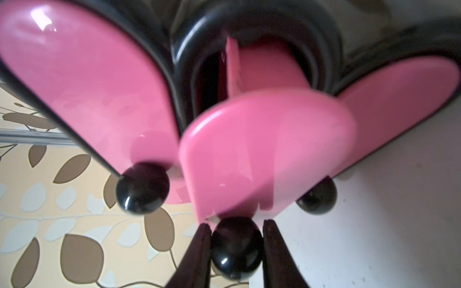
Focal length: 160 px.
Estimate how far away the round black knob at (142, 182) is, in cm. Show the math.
Actual size ≈ 2.8 cm
Edges: (142, 163), (142, 213)
Apparent size = 213 - 163 = 50 px
Distance = focal length · actual size / apparent size = 160 · 2.8 / 50 = 9.0 cm
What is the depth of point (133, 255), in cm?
47.1
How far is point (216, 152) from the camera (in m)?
0.055
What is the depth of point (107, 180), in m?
0.538
